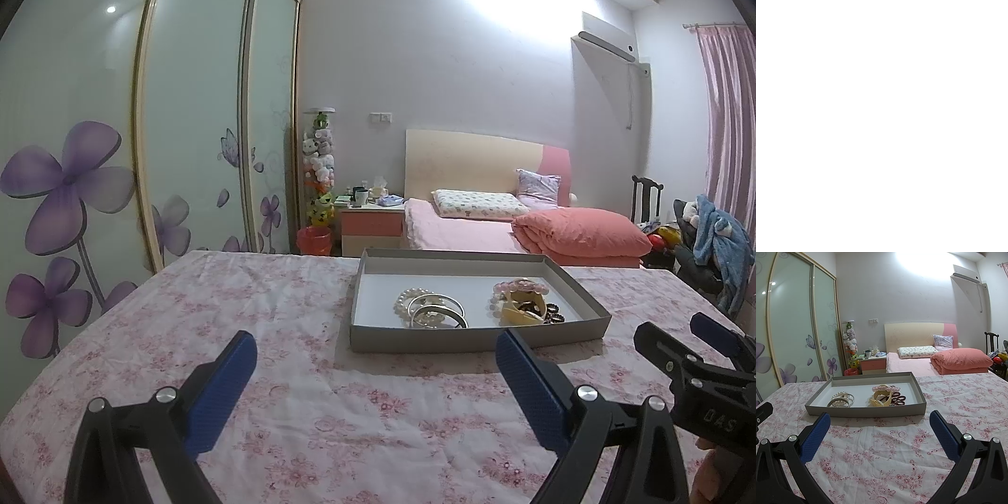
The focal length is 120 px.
Please report the distance between the lens and the nightstand seen at 873,365. (in m) Answer in a sentence.
The picture puts the nightstand seen at 873,365 at a depth of 2.05 meters.
Does the camera see the surface at 853,377 from a shorter distance than the pink bed seen at 909,366? (Y/N)
Y.
I'd like the distance from the camera to the grey shallow tray seen at 861,412. (in m) Answer in a sentence.
By my estimate, the grey shallow tray seen at 861,412 is 0.27 meters from the camera.
Give me the range from the camera to the floral tablecloth seen at 890,455. (in m) Answer in a sentence.
From the viewpoint of this photo, the floral tablecloth seen at 890,455 is 0.18 meters away.
